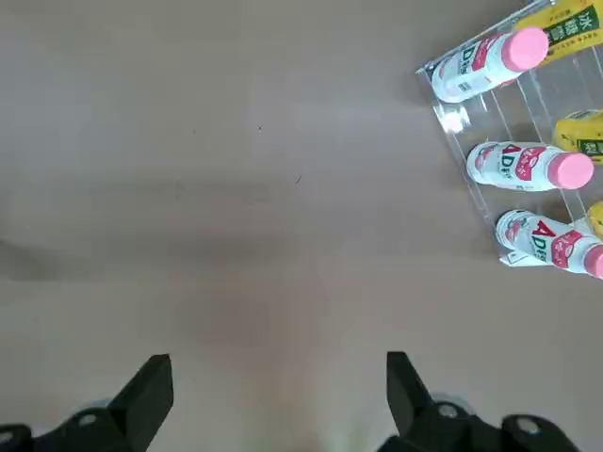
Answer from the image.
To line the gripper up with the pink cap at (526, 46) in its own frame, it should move 22.9 cm to the right and 20.9 cm up.
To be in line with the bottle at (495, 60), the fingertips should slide 21.2 cm to the right.
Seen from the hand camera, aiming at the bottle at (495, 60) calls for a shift up.
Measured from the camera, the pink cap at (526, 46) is 35.9 cm away.
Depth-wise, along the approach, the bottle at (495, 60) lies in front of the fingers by 25.6 cm.
